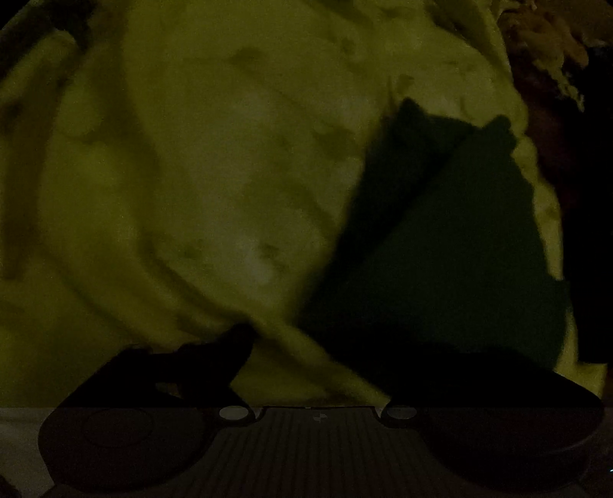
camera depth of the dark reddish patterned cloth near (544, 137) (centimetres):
33.3
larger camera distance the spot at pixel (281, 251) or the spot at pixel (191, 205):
spot at pixel (281, 251)
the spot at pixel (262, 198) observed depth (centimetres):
15.1
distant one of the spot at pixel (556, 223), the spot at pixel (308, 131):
spot at pixel (556, 223)
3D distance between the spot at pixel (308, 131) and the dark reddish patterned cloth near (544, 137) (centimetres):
44.3
